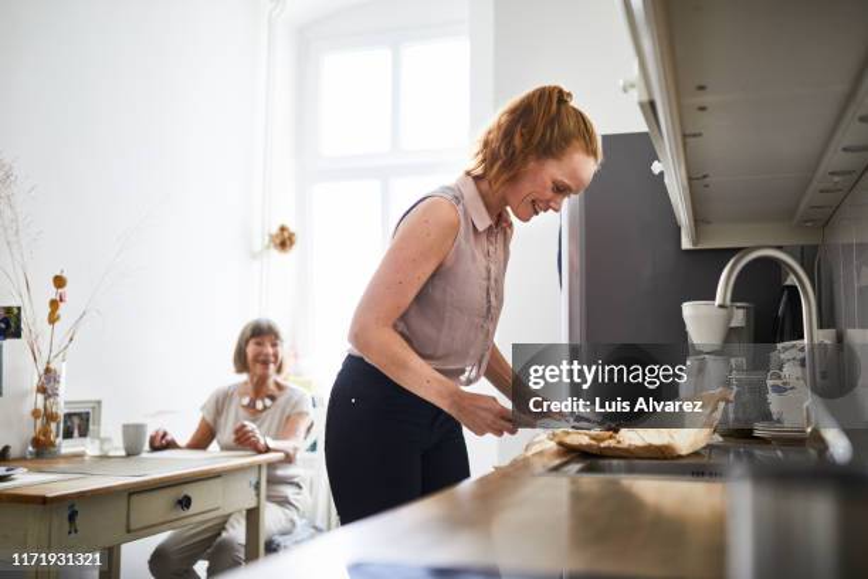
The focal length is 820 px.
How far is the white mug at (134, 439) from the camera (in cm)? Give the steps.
Edge pixels: (134, 422), (134, 455)
Actual size: about 10.4 cm
Size in the image = 455 - 422 = 33 px
Depth = focal length * actual size / size in the image = 820 * 10.4 / 33 = 258.4 cm
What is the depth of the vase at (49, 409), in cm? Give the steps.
Edge pixels: (51, 363), (43, 457)
Actual size: about 30.4 cm
Size in the image = sqrt((51 - 43)^2 + (457 - 363)^2) = 94 px
Depth = focal length * actual size / size in the image = 820 * 30.4 / 94 = 265.2 cm
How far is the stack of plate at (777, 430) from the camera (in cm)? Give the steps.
Edge pixels: (753, 429), (808, 436)
Actual size: about 10.8 cm
Size in the image = sqrt((808 - 753)^2 + (436 - 429)^2) = 55 px
Depth = focal length * actual size / size in the image = 820 * 10.8 / 55 = 161.0 cm
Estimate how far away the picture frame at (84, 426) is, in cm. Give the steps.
Edge pixels: (81, 400), (81, 451)
Actual size: about 18.7 cm
Size in the image = 451 - 400 = 51 px
Depth = focal length * actual size / size in the image = 820 * 18.7 / 51 = 300.7 cm
